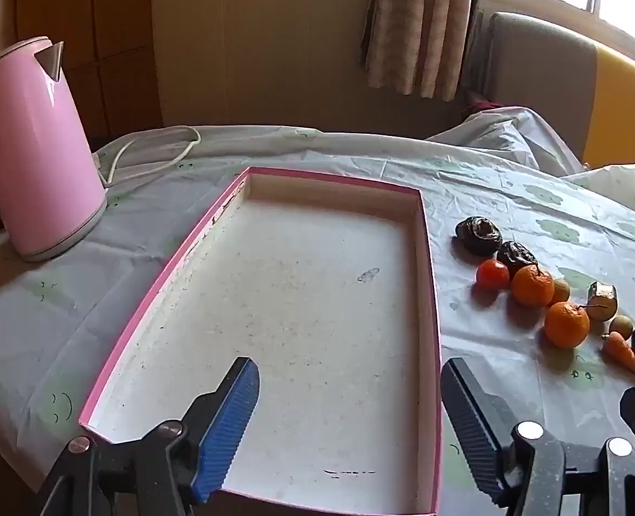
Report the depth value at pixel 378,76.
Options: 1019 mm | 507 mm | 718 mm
1019 mm

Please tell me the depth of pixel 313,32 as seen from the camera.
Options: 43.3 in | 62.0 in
43.3 in

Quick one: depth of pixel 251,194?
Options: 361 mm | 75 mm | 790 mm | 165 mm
361 mm

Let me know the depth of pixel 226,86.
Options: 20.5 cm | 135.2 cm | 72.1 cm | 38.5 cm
135.2 cm

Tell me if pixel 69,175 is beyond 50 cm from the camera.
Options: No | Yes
No

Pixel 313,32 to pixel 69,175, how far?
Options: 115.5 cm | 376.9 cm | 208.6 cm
115.5 cm

